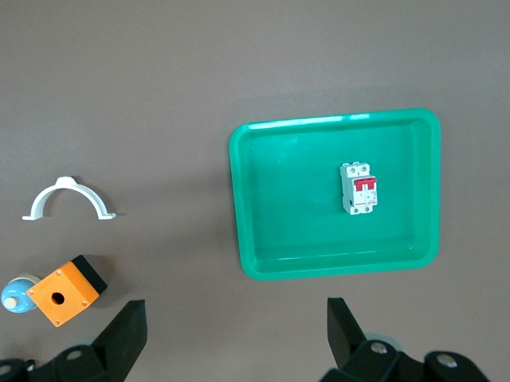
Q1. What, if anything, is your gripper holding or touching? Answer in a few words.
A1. Nothing; it's open and empty.

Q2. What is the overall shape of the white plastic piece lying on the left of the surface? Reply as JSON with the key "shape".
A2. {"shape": "arch"}

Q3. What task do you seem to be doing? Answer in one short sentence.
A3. I seem to be sorting small parts into a container.

Q4. How wide is the green tray near x=255, y=263 from the gripper's point of view? Measure in m. Just the number.
A4. 0.330

